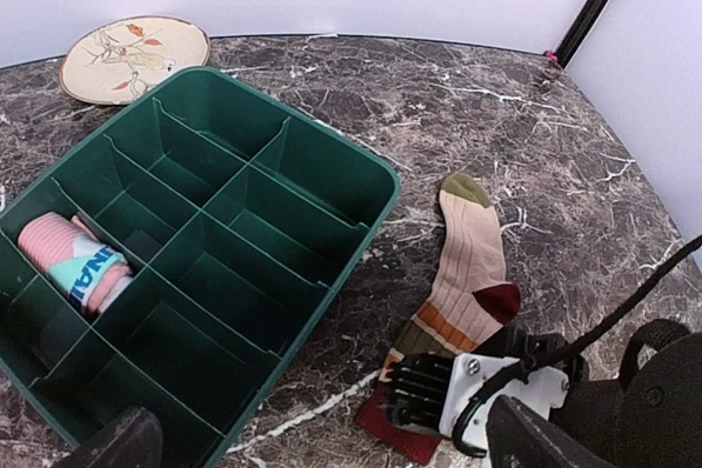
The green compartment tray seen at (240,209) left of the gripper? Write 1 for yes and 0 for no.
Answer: 1
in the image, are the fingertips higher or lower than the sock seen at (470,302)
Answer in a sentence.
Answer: In the image, the fingertips appear lower than the sock seen at (470,302).
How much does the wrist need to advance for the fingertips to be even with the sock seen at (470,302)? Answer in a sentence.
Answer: The forward offset of the sock seen at (470,302) from the gripper's fingertips along the gripper's pointing direction is 237 mm.
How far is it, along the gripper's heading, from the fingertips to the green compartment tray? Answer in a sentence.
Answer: The along-axis distance from the fingertips to the green compartment tray works out to 280 mm.
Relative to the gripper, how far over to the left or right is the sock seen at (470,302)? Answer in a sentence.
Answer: Lining my fingers up with the sock seen at (470,302) takes a sideways move of 146 mm to the right.
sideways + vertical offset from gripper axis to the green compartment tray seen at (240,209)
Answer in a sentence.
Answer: The alignment correction needed for the green compartment tray seen at (240,209) in the gripper's own frame is 74 mm to the left and 59 mm down.
